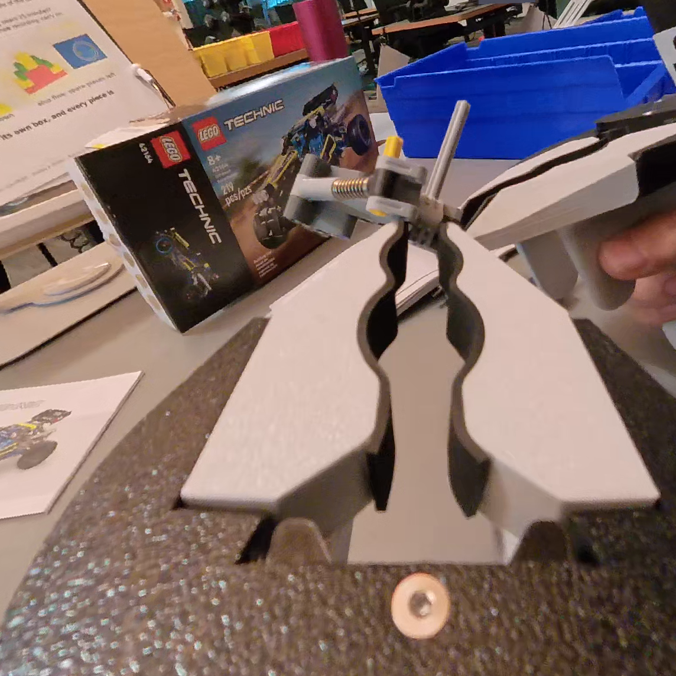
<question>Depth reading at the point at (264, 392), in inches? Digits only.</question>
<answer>3.4</answer>
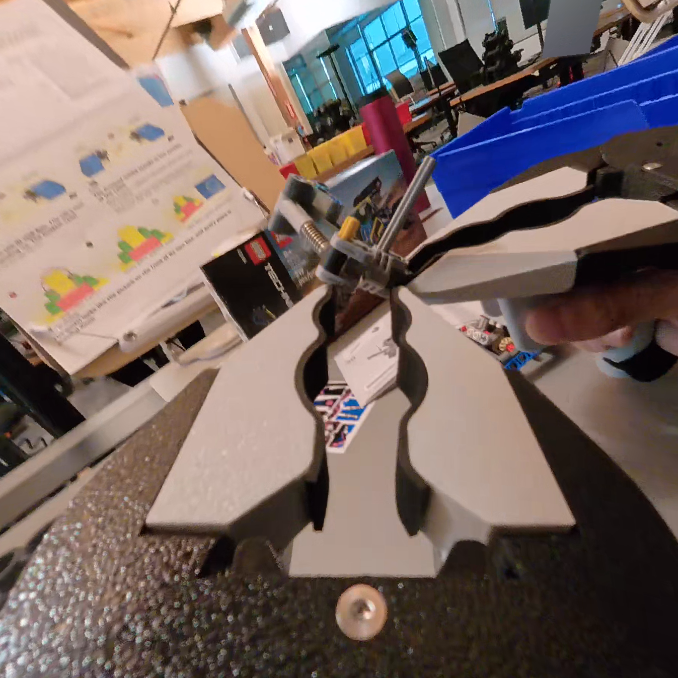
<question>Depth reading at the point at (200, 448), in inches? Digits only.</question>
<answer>3.1</answer>
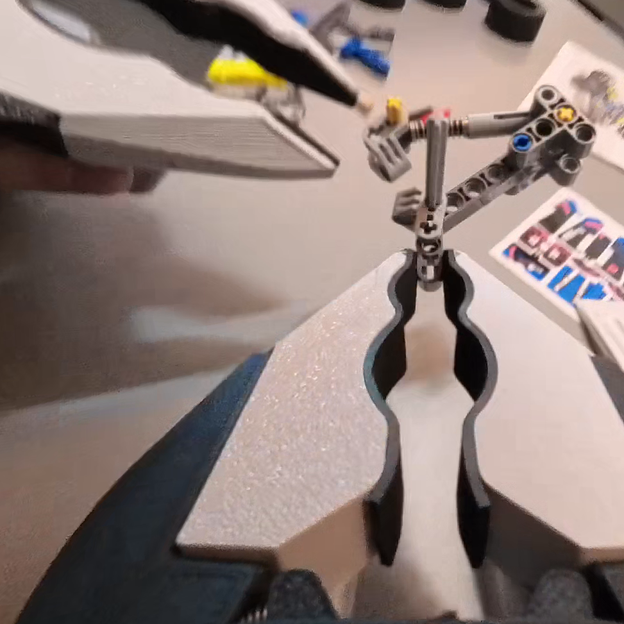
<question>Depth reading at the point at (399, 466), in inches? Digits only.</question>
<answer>3.2</answer>
